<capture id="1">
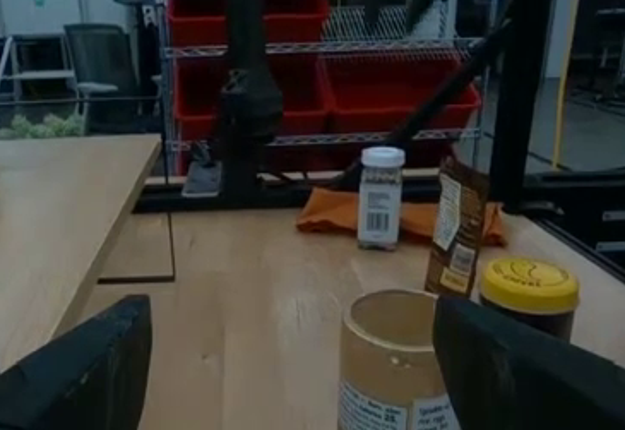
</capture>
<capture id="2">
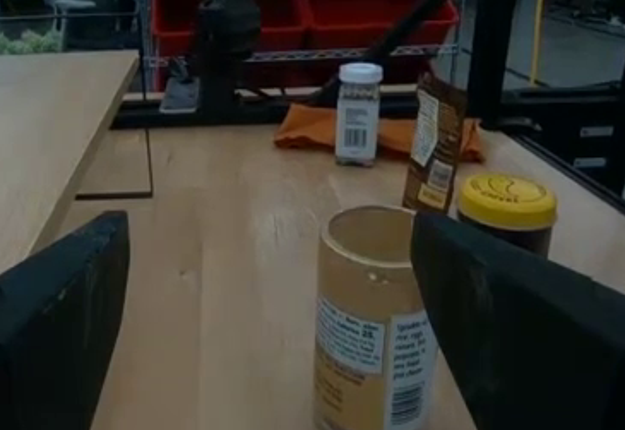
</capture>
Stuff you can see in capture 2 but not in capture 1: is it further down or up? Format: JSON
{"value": "down"}

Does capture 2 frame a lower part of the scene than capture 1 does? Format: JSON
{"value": "yes"}

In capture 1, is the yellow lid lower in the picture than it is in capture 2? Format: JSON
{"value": "yes"}

